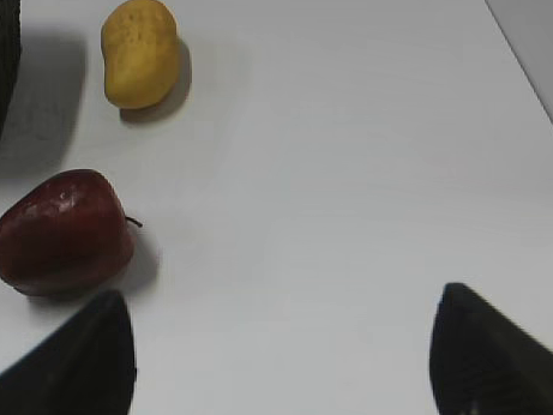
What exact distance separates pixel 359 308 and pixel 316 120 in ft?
0.559

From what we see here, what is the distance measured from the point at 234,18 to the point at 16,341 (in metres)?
0.343

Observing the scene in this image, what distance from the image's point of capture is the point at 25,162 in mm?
442

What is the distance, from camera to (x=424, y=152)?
45.2cm

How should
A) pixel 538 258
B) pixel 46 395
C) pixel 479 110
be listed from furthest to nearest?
pixel 479 110 > pixel 538 258 > pixel 46 395

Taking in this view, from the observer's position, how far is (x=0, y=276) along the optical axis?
0.348m

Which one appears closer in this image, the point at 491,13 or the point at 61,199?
the point at 61,199

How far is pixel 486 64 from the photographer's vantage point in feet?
1.696

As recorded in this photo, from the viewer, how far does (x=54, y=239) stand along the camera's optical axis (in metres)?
0.334

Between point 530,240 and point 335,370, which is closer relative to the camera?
point 335,370

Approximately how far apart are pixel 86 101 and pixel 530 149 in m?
0.354

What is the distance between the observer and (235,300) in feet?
1.220

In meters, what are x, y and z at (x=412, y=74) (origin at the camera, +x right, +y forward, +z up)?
(0.117, 0.507, 0.114)

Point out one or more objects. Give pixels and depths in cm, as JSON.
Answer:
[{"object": "mango", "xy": [140, 53], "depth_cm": 45.1}]

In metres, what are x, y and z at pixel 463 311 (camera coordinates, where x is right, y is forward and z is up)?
(0.033, 0.103, -0.018)

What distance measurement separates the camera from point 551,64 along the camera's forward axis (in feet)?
1.585

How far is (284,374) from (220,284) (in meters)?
0.073

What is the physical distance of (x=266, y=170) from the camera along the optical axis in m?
0.439
